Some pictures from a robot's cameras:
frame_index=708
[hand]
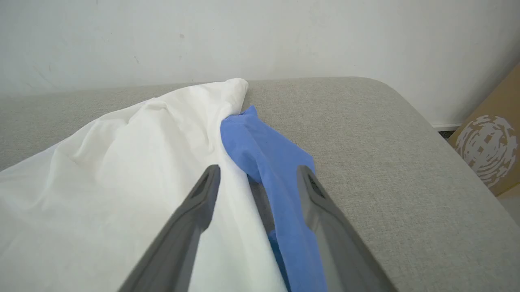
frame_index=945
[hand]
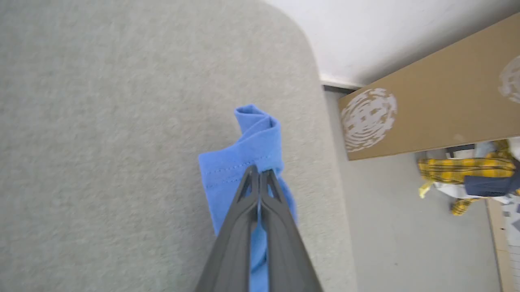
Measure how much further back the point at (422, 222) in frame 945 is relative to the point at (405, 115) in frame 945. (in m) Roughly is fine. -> The gap is 0.30 metres.
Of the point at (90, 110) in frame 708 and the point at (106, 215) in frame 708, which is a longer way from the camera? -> The point at (90, 110) in frame 708 is the farther one.
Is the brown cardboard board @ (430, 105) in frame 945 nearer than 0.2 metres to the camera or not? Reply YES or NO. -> NO.
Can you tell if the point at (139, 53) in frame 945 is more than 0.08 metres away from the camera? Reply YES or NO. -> YES.
